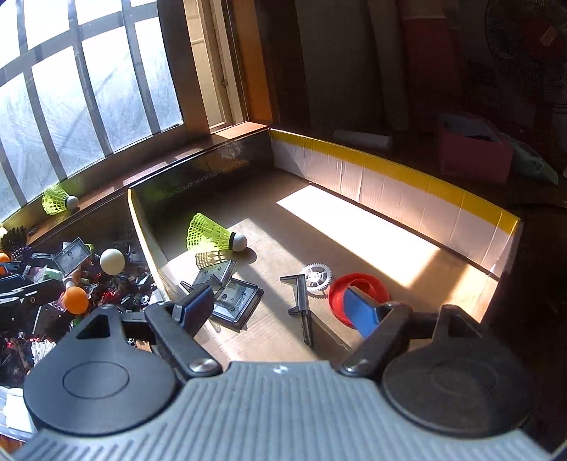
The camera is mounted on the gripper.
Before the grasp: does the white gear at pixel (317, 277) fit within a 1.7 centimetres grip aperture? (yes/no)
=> no
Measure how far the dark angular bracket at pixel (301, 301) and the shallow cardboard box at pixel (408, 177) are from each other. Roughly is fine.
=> 22 centimetres
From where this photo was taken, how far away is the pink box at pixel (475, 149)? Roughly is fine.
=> 42 centimetres
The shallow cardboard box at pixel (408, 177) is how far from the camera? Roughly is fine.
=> 33 centimetres
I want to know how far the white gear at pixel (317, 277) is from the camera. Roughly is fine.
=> 32 centimetres
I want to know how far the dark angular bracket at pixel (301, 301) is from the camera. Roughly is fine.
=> 29 centimetres
